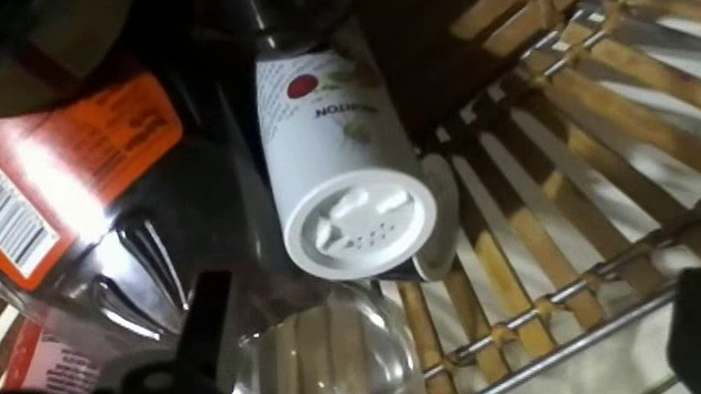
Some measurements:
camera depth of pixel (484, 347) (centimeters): 25.0
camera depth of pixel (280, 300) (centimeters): 23.9
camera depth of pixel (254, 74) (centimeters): 24.5
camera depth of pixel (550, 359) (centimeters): 23.3
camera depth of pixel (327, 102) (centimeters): 22.1
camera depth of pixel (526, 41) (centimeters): 28.8
